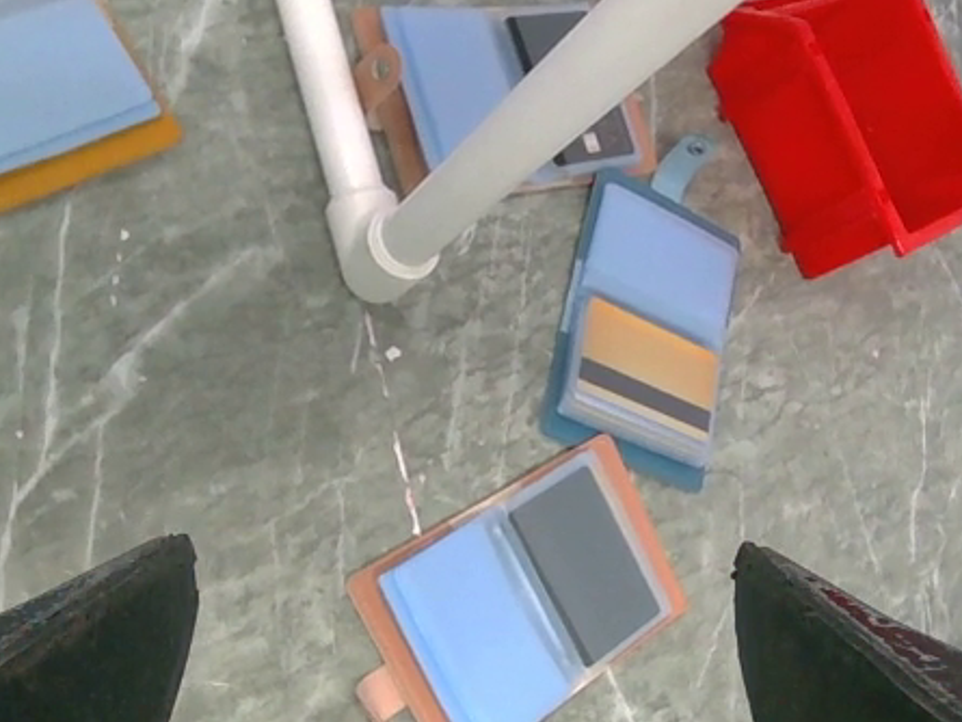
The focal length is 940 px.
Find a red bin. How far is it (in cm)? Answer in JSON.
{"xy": [796, 100], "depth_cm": 52.8}
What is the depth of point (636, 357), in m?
0.49
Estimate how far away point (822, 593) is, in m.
0.12
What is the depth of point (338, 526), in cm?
41.8
